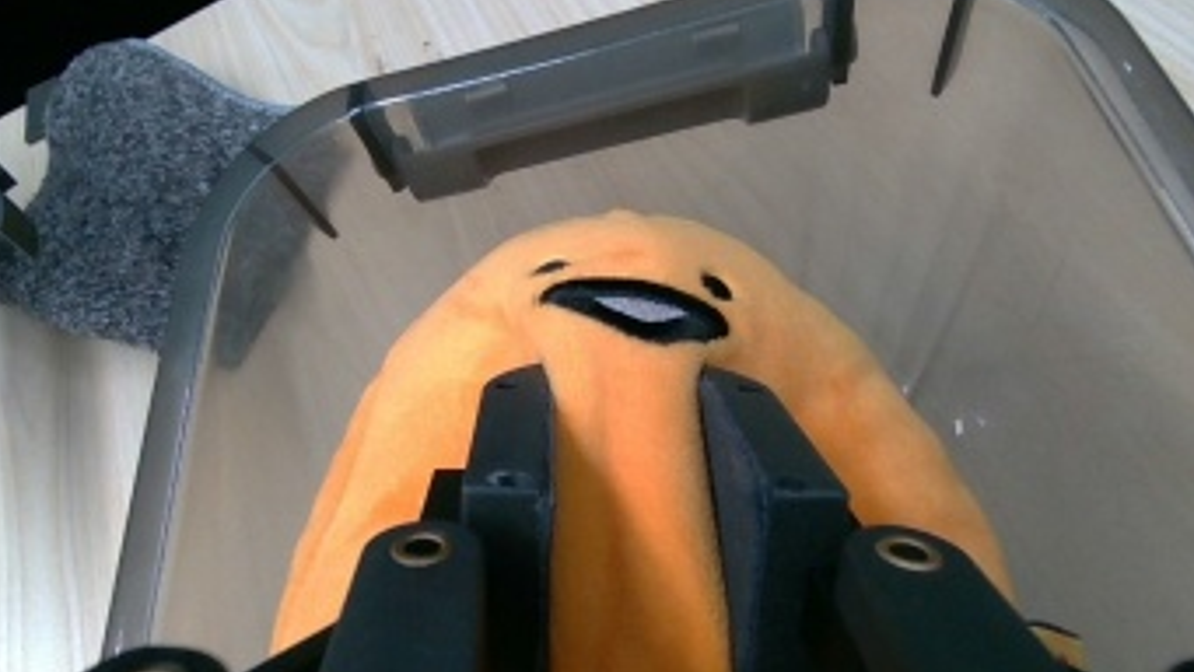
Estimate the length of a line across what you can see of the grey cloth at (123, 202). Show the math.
Real size ~ 12.7 cm
Opposite edges: (64, 329), (187, 66)
Apparent size = sqrt((187 - 64)**2 + (329 - 66)**2) = 290 px
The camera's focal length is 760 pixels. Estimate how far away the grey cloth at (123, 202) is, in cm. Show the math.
Distance = focal length * real size / apparent size = 760 * 12.7 / 290 = 33.3 cm
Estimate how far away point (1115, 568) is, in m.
0.183
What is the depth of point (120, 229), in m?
0.296
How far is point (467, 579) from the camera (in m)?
0.064
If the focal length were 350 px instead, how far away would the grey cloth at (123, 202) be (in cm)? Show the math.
Distance = focal length * real size / apparent size = 350 * 12.7 / 290 = 15.3 cm
